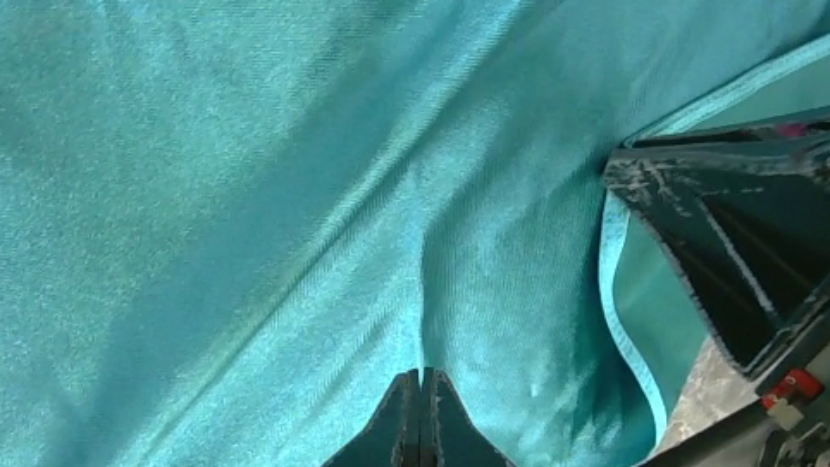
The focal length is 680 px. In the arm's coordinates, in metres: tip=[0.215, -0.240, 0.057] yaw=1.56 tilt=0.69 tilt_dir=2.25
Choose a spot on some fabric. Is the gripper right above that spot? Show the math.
Fabric: pixel (224, 159)
Where the gripper would land: (324, 304)
Gap right in the picture ~ -0.022 m
Gap up in the picture ~ 0.044 m
Picture right, in the arm's axes = (cos(yaw), sin(yaw)) = (cos(1.56), sin(1.56)) = (0.011, 1.000)
Picture up, in the arm's axes = (-sin(yaw), cos(yaw)) = (-1.000, 0.011)
Move = gap right * picture right + gap up * picture up = -0.022 * (0.011, 1.000) + 0.044 * (-1.000, 0.011) = (-0.044, -0.022) m
New position = tip + move = (0.215, -0.240) + (-0.044, -0.022) = (0.171, -0.262) m
Distance to move = sqrt((-0.044)**2 + (-0.022)**2) = 0.049 m
Lined up (within 0.02 m)? 0.049 >= 0.02, so no
